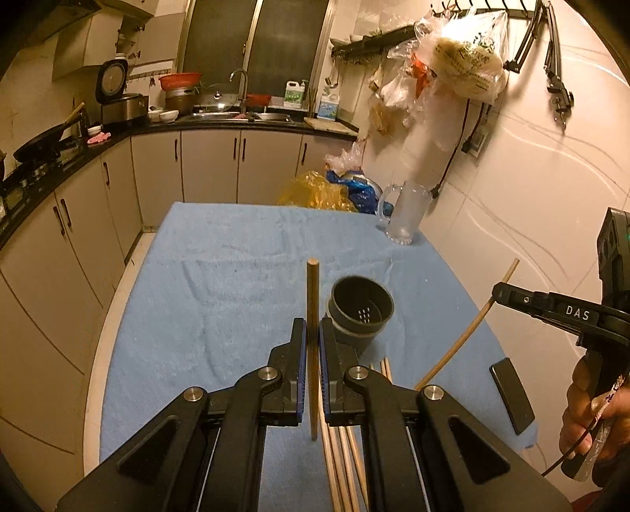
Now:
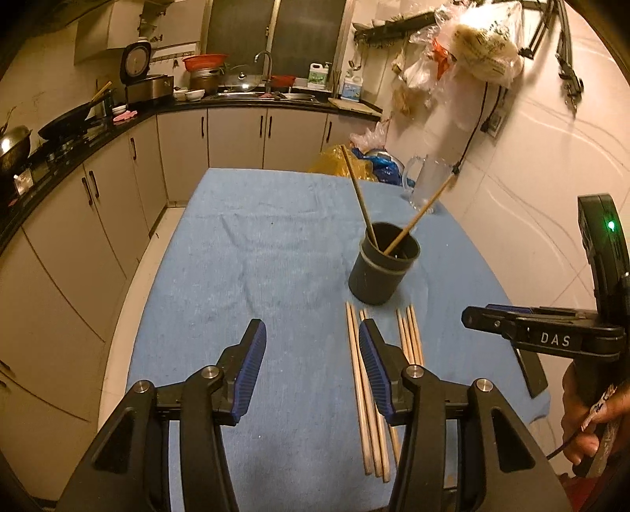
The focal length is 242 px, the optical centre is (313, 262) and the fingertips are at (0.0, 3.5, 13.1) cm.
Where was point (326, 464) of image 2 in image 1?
out of view
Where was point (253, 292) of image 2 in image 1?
[214, 354]
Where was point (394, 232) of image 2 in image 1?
[364, 287]
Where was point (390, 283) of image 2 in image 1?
[360, 343]
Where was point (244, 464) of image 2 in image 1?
out of view
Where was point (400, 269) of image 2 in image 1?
[370, 332]
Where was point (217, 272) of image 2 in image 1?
[177, 330]
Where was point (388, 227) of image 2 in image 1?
[357, 281]
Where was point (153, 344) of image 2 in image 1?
[119, 405]
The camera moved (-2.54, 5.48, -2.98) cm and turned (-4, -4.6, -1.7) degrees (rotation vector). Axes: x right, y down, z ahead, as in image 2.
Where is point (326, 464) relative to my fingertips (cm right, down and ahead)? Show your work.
In image 1: out of view, so can't triangulate
Estimated depth ≈ 18.6 cm
Right of the camera ≈ 1.4 cm
Down from the camera ≈ 20.9 cm
From the fingertips = (right, down, depth) − fingertips = (1.4, 20.9, 18.6) − (0.0, 3.5, 13.1) = (1.4, 17.4, 5.5) cm
Is that point where the fingertips would close? no
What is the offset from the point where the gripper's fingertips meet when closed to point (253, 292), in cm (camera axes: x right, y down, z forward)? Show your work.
In image 1: (214, 354)
Lens distortion: too large to triangulate
Estimated depth ≈ 33.1 cm
Right of the camera ≈ -8.4 cm
Down from the camera ≈ 4.3 cm
From the fingertips = (right, down, depth) − fingertips = (-8.4, 4.3, 33.1) − (0.0, 3.5, 13.1) = (-8.4, 0.8, 20.0) cm
Is that point where the fingertips would close? no
